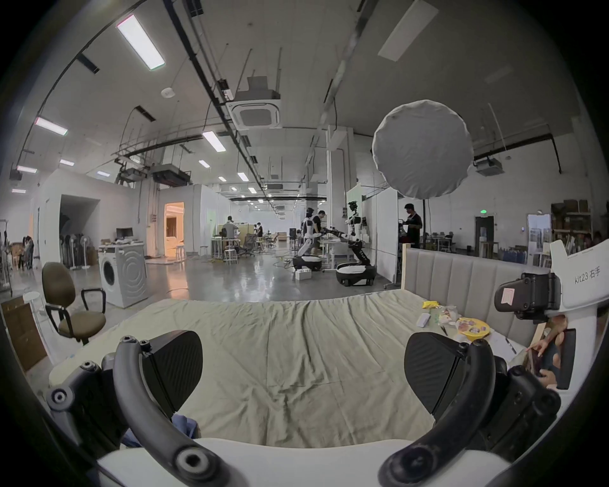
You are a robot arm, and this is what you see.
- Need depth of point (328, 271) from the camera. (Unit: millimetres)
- 4287 mm
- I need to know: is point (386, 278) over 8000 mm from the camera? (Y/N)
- N
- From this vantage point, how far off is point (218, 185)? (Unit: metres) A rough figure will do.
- 7.18 m
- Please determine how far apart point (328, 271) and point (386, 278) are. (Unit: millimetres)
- 1418 mm
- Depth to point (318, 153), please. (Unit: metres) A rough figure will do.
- 7.01 m
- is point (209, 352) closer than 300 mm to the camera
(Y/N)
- N
